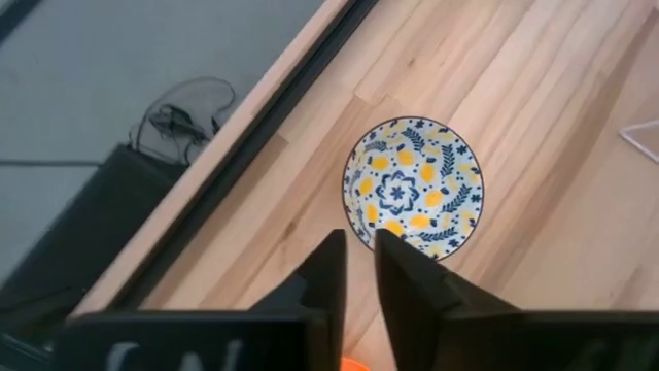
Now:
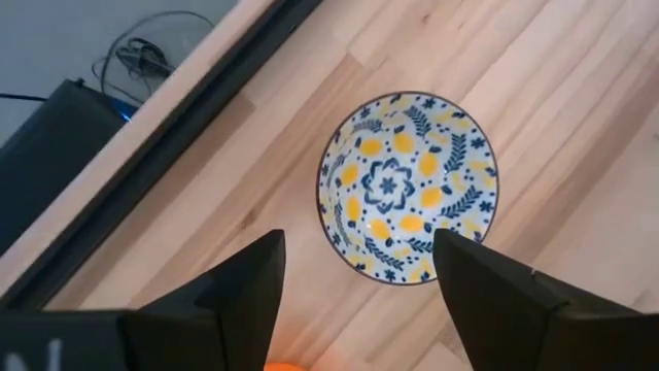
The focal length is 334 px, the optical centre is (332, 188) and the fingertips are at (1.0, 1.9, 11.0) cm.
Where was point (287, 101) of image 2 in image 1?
[312, 135]
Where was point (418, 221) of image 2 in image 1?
[425, 218]
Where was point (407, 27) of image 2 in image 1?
[398, 71]
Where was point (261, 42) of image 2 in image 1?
[290, 94]
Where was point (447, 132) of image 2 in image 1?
[437, 145]
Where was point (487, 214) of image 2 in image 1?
[477, 204]
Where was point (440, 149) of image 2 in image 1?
[434, 159]
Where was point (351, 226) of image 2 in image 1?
[371, 226]
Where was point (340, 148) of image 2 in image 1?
[356, 165]
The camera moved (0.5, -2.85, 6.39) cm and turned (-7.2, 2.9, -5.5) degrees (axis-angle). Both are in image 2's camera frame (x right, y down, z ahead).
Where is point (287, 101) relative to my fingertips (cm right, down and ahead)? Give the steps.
Match in image 1: (312, 135)
Lens distortion: small
Without the rotation = (312, 135) rotated by (7.2, -2.9, 5.5) degrees = (302, 88)
Shift in x = 302 - 287 = 15 px
Pixels from centre = 302 - 332 = -30 px
Depth = (focal length · move right - pixels from centre · move ahead) / shift = (334 · 0.5 - (-30) · 6.39) / 15 = (167 - (-191.7)) / 15 = 358.7 / 15 = 23.9 cm
Right of the camera = (x - centre x) · depth / focal length = (287 - 332) · 23.9 / 334 = -3.2 cm
Down from the camera = (y - centre y) · depth / focal length = (101 - 188) · 23.9 / 334 = -6.2 cm
From the fingertips = (right, down, depth) - fingertips = (-3.2, -6.2, 23.9) - (1.0, 1.9, 11.0) = (-4.2, -8.1, 12.9) cm
If I closed now, would that point be between the fingertips? no
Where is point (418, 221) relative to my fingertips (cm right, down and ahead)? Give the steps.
Match in image 1: (425, 218)
Lens distortion: small
Without the rotation = (425, 218) rotated by (7.2, -2.9, 5.5) degrees = (405, 184)
Shift in y = 184 - 221 = -37 px
Pixels from centre = 184 - 188 = -4 px
Depth = (focal length · move down - pixels from centre · move ahead) / shift = (334 · (-2.85) - (-4) · 6.39) / (-37) = (-951.9 - (-25.56)) / (-37) = -926.34 / (-37) = 25.0 cm
Right of the camera = (x - centre x) · depth / focal length = (418 - 332) · 25.0 / 334 = 6.4 cm
Down from the camera = (y - centre y) · depth / focal length = (221 - 188) · 25.0 / 334 = 2.5 cm
From the fingertips = (right, down, depth) - fingertips = (6.4, 2.5, 25.0) - (1.0, 1.9, 11.0) = (5.4, 0.6, 14.0) cm
If I closed now, would that point be between the fingertips? no
